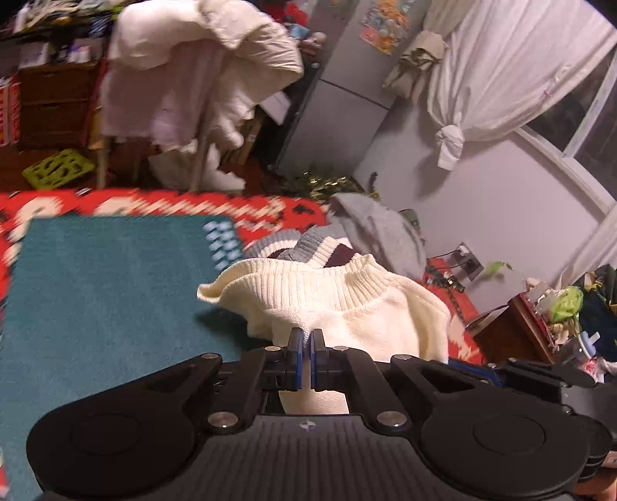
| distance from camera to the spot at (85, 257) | 24.9 centimeters |
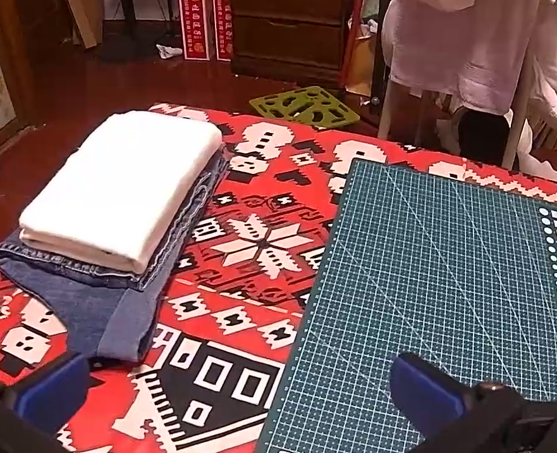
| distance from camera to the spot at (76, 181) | 45.2 centimeters |
